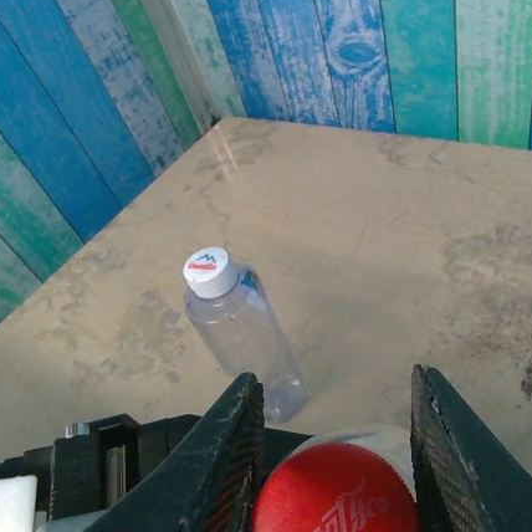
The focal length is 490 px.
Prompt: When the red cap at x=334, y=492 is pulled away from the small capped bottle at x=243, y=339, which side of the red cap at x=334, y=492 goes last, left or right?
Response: left

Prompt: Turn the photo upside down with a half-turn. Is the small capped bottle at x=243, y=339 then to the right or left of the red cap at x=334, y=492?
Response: right

